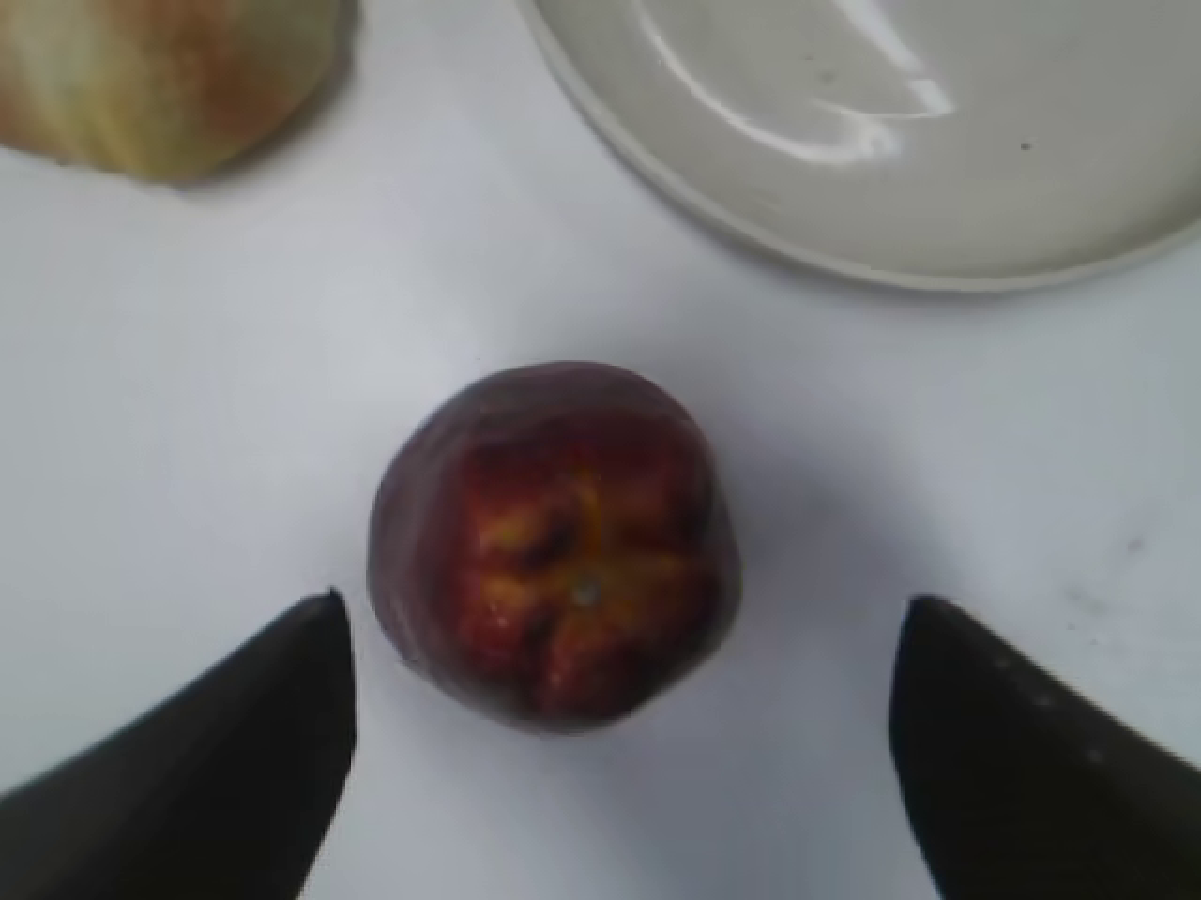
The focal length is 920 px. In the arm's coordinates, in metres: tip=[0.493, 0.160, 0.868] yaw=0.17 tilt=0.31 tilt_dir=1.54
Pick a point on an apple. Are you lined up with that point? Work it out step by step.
Apple: pixel (552, 542)
Spot straight below the gripper: (611, 633)
Gap right in the picture ≈ -0.009 m
Gap up in the picture ≈ 0.013 m
Picture right, in the arm's axes = (cos(yaw), sin(yaw)) = (cos(0.17), sin(0.17)) = (0.986, 0.169)
Picture up, in the arm's axes = (-sin(yaw), cos(yaw)) = (-0.169, 0.986)
Move = gap right × picture right + gap up × picture up = -0.009 × (0.986, 0.169) + 0.013 × (-0.169, 0.986) = (-0.011, 0.011) m
New position = tip + move = (0.493, 0.160) + (-0.011, 0.011) = (0.482, 0.171) m
Length of the move = √((-0.011)² + 0.011²) = 0.016 m
Lined up (within 0.02 m)? 0.016 < 0.02, so yes
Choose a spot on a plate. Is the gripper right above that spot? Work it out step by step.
Plate: pixel (903, 242)
Spot straight below the gripper: (611, 633)
Gap right in the picture ≈ 0.068 m
Gap up in the picture ≈ 0.065 m
Picture right, in the arm's axes = (cos(yaw), sin(yaw)) = (cos(0.17), sin(0.17)) = (0.986, 0.169)
Picture up, in the arm's axes = (-sin(yaw), cos(yaw)) = (-0.169, 0.986)
Move = gap right × picture right + gap up × picture up = 0.068 × (0.986, 0.169) + 0.065 × (-0.169, 0.986) = (0.056, 0.076) m
New position = tip + move = (0.493, 0.160) + (0.056, 0.076) = (0.549, 0.236) m
Length of the move = √(0.056² + 0.076²) = 0.094 m
Lined up (within 0.02 m)? 0.094 ≥ 0.02, so no
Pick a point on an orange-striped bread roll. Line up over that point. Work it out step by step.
Orange-striped bread roll: pixel (169, 83)
Spot straight below the gripper: (611, 633)
Gap right in the picture ≈ -0.075 m
Gap up in the picture ≈ 0.087 m
Picture right, in the arm's axes = (cos(yaw), sin(yaw)) = (cos(0.17), sin(0.17)) = (0.986, 0.169)
Picture up, in the arm's axes = (-sin(yaw), cos(yaw)) = (-0.169, 0.986)
Move = gap right × picture right + gap up × picture up = -0.075 × (0.986, 0.169) + 0.087 × (-0.169, 0.986) = (-0.089, 0.073) m
New position = tip + move = (0.493, 0.160) + (-0.089, 0.073) = (0.404, 0.233) m
Length of the move = √((-0.089)² + 0.073²) = 0.115 m
Lined up already (within 0.02 m)? 0.115 ≥ 0.02, so no
